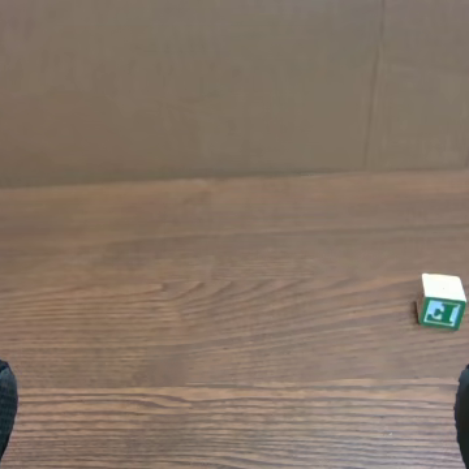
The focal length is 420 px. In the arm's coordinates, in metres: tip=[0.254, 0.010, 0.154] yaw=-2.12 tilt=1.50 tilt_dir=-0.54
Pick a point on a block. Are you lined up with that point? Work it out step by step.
Block: pixel (443, 301)
Going straight down, the gripper lands: below the image
Gap right in the image: about 0.155 m
Gap up in the image: about 0.187 m
Image right, in the arm's axes = (cos(yaw), sin(yaw)) = (cos(-2.12), sin(-2.12)) = (-0.522, -0.853)
Image up, in the arm's axes = (-sin(yaw), cos(yaw)) = (0.853, -0.522)
Move = gap right * image right + gap up * image up = 0.155 * (-0.522, -0.853) + 0.187 * (0.853, -0.522) = (0.079, -0.230) m
Target = tip + move = (0.254, 0.010) + (0.079, -0.230) = (0.333, -0.220) m
Distance to move = sqrt(0.079^2 + (-0.230)^2) = 0.243 m
Lined up (within 0.02 m)? 0.243 >= 0.02, so no
